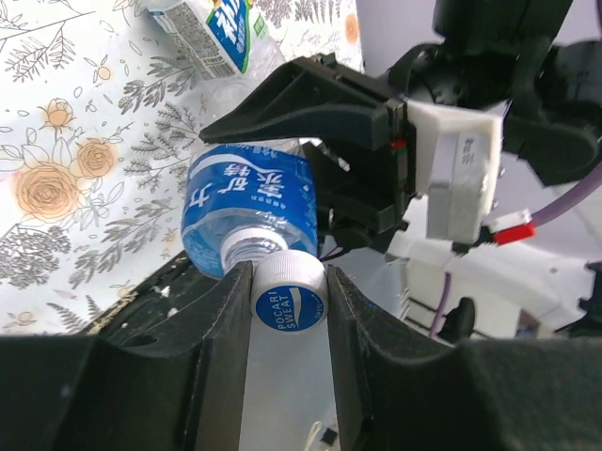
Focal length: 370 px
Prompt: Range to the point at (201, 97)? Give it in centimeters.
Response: roughly 34.9 cm

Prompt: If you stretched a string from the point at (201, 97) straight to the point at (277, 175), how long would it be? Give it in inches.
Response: roughly 7.7 in

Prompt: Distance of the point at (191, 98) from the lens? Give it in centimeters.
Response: roughly 34.0 cm

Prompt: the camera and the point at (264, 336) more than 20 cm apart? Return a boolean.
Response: true

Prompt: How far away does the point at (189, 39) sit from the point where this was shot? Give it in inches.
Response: roughly 11.3 in

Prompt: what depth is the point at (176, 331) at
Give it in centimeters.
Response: roughly 8.0 cm

